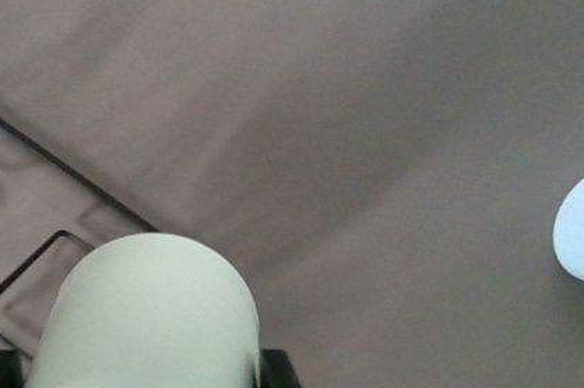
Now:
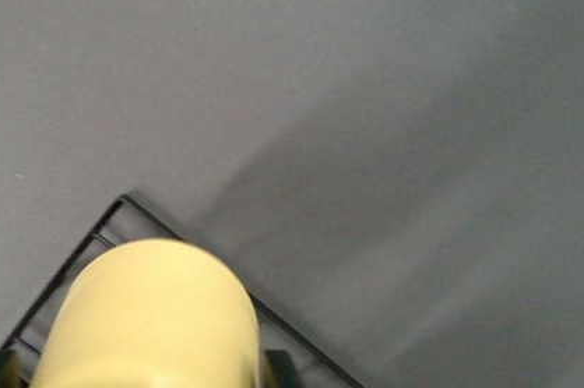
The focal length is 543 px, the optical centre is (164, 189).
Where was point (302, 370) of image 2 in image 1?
[85, 213]
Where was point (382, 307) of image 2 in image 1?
[162, 138]
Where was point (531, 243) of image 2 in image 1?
[312, 58]
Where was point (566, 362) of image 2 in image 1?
[354, 184]
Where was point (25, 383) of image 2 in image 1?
out of view
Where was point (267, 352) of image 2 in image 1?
on the gripper
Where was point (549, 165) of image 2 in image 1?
out of view
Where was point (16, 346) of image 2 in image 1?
out of view
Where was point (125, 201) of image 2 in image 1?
out of view
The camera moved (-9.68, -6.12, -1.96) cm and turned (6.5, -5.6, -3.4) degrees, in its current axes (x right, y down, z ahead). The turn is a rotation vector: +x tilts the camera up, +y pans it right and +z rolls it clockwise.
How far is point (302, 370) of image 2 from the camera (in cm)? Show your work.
In image 1: (85, 213)
Lens distortion: small
With the camera's turn undone = (85, 213) rotated by (-6.5, 5.6, 3.4) degrees = (135, 272)
Disparity in x = 135 − 302 = -167 px
Pixels from centre = 135 − 164 = -29 px
Depth = (focal length × move right − pixels from centre × move ahead) ÷ disparity = (543 × (-9.68) − (-29) × (-1.96)) ÷ (-167) = (-5256.24 − 56.84) ÷ (-167) = -5313.08 ÷ (-167) = 31.8 cm
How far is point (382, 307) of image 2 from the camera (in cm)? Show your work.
In image 1: (162, 138)
Lens distortion: small
With the camera's turn undone = (162, 138) rotated by (-6.5, 5.6, 3.4) degrees = (216, 201)
Disparity in x = 216 − 382 = -166 px
Pixels from centre = 216 − 164 = 52 px
Depth = (focal length × move right − pixels from centre × move ahead) ÷ disparity = (543 × (-9.68) − 52 × (-1.96)) ÷ (-166) = (-5256.24 − (-101.92)) ÷ (-166) = -5154.32 ÷ (-166) = 31.1 cm
